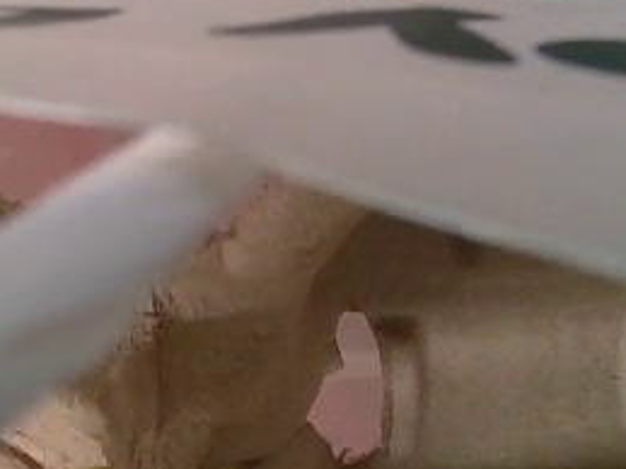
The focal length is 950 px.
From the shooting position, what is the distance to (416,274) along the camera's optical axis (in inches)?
4.23

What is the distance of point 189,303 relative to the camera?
0.088 metres

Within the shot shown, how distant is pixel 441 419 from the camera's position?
0.374 ft

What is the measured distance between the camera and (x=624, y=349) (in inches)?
4.39

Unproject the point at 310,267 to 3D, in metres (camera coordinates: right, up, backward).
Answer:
(0.000, -0.003, -0.090)

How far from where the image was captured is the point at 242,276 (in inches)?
3.48

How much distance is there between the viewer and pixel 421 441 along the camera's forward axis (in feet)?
0.375

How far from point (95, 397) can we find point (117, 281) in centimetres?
1.1

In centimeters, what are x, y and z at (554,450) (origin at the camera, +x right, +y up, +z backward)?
(2.7, -2.5, -11.7)

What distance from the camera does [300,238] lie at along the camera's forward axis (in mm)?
87

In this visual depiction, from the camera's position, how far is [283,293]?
0.090m

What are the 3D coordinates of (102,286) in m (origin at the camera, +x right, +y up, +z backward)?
(-0.019, -0.005, -0.083)

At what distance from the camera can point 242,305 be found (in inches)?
3.53

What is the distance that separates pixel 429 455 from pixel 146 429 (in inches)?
1.62
